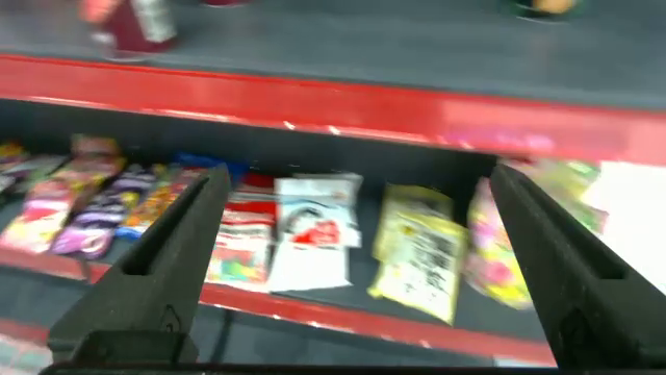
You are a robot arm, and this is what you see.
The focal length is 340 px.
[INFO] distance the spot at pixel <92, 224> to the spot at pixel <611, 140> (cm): 83.4
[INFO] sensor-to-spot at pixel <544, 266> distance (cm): 9.2
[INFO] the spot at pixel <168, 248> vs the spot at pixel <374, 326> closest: spot at pixel <168, 248>
